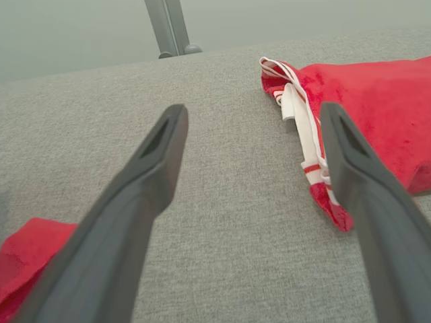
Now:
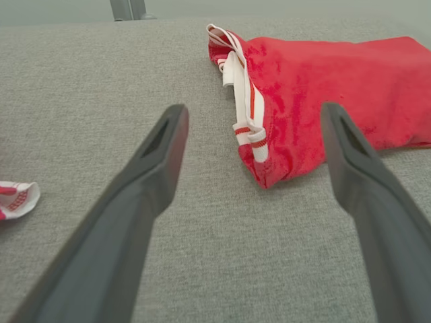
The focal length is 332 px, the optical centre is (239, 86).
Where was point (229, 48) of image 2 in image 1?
[285, 79]
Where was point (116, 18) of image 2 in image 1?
[162, 52]
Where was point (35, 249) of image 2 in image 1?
hidden
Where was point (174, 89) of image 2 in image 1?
[232, 126]
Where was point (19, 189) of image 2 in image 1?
hidden
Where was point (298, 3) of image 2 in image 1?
[339, 18]
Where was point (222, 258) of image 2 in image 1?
[308, 308]
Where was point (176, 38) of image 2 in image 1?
[227, 71]
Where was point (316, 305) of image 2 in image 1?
out of view
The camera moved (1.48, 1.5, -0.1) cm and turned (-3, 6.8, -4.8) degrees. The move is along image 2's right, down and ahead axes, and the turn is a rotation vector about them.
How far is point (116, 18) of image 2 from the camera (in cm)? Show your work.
Same point in image 1: (162, 52)
Lens distortion: small
With the camera's turn undone = (162, 52) rotated by (3, -6.8, 4.8) degrees = (122, 24)
Disparity in x = 122 - 116 = 6 px, too small to triangulate
Depth by eye ≈ 75.9 cm
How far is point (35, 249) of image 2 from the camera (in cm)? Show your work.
Same point in image 1: hidden, so can't triangulate
Depth by eye ≈ 17.8 cm
